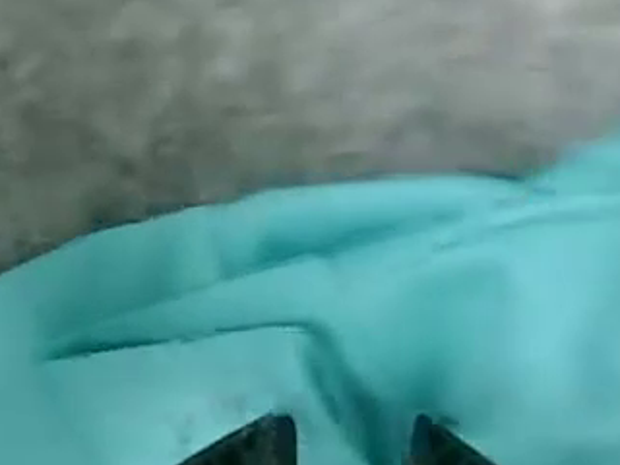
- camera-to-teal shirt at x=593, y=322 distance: 0.134 meters.
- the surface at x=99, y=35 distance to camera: 0.135 meters.
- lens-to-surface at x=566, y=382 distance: 0.137 meters.
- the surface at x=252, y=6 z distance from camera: 0.133 meters.
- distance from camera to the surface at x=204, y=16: 0.134 meters.
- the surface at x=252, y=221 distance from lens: 0.140 meters.
